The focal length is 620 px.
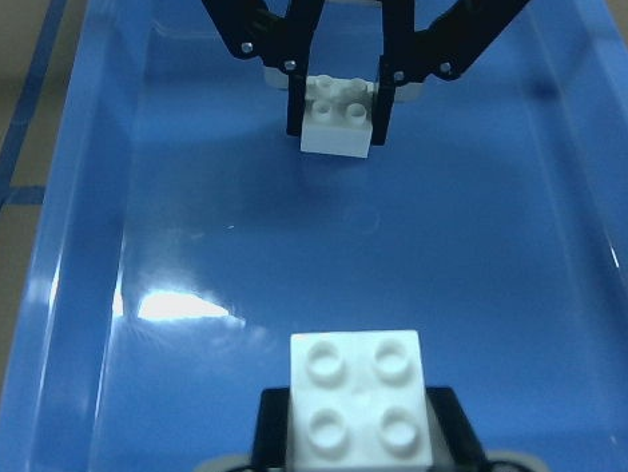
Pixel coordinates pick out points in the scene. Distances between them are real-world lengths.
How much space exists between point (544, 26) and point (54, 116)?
27.1cm

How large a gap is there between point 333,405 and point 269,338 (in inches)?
4.49

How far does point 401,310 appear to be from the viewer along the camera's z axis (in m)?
0.262

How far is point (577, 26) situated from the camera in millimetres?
317

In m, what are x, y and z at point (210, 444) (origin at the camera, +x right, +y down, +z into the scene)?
(-0.039, 0.077, 0.235)

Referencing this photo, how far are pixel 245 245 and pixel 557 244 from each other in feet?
0.456

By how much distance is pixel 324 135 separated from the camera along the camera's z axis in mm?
284

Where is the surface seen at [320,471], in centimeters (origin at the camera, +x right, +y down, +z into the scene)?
(0.1, 5.1, 13.9)

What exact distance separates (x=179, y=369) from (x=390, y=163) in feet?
0.446

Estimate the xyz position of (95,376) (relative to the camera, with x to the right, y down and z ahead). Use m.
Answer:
(-0.085, 0.054, 0.244)

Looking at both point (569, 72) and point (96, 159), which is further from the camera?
point (569, 72)

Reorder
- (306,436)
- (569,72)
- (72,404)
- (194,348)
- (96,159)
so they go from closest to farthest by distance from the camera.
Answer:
1. (306,436)
2. (72,404)
3. (194,348)
4. (96,159)
5. (569,72)

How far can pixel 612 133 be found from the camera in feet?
0.956

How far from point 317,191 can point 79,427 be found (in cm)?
14.0

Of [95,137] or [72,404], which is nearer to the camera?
[72,404]

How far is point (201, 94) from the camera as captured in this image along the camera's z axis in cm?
32.3

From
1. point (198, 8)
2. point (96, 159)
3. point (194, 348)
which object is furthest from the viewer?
point (198, 8)

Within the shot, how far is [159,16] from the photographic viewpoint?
0.353m

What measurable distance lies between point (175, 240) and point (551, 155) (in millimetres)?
184

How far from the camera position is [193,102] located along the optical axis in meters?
0.321

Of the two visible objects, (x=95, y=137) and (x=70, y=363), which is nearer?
(x=70, y=363)

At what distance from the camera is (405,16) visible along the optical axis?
0.226m

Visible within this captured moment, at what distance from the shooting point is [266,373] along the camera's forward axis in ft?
0.817
